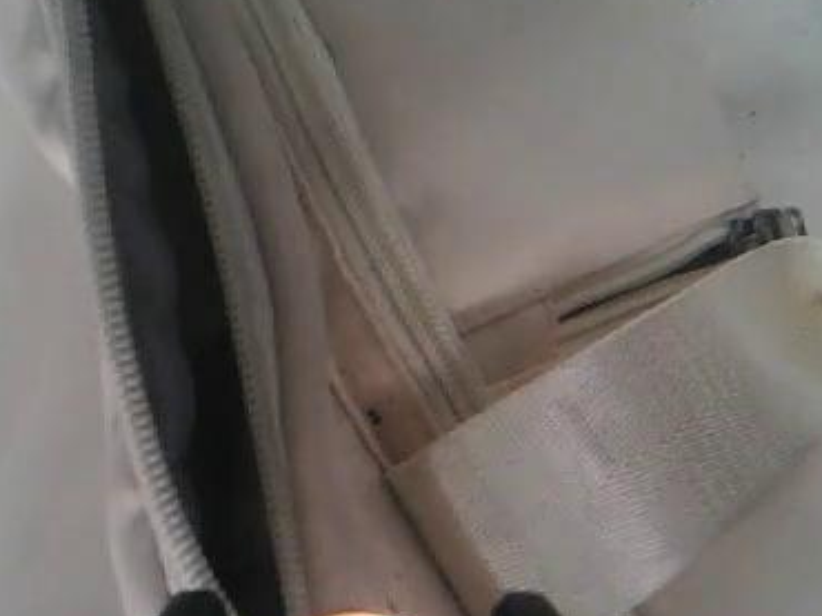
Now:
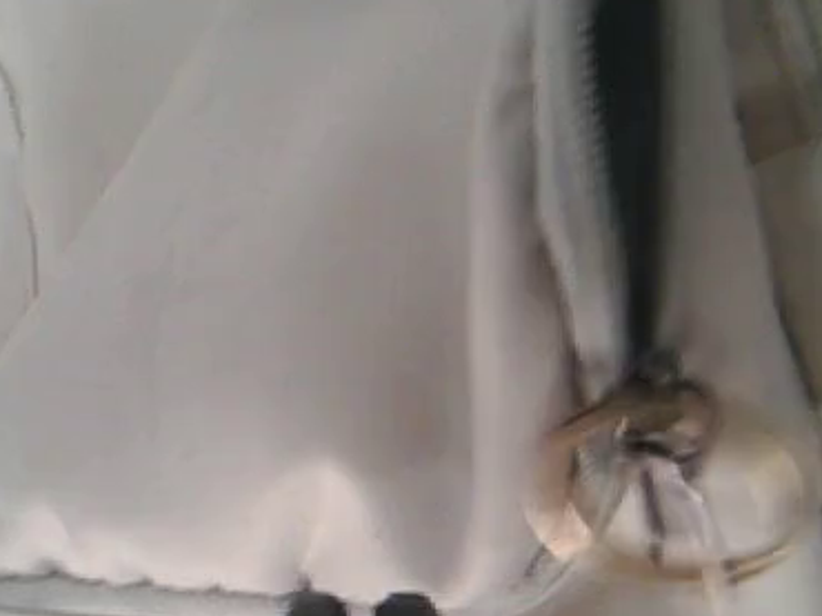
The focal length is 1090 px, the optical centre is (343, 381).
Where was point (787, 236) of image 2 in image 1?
[430, 529]
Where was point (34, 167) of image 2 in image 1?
out of view
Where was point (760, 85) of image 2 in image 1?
[384, 392]
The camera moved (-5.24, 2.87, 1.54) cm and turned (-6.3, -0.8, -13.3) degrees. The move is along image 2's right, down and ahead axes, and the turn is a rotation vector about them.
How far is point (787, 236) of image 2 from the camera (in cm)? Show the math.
Match in image 1: (430, 529)
Lens distortion: small
With the camera's turn undone = (430, 529) rotated by (6.3, 0.8, 13.3) degrees = (422, 427)
Parallax in x = 422 - 787 = -365 px
Pixels from centre = 422 - 343 = 79 px
Depth = (focal length * move right - pixels from centre * move ahead) / parallax = (1090 * (-5.24) - 79 * 1.54) / (-365) = (-5711.6 - 121.66) / (-365) = -5833.26 / (-365) = 16.0 cm
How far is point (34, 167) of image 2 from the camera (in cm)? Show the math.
Match in image 1: out of view, so can't triangulate
Depth by eye ≈ 29.1 cm
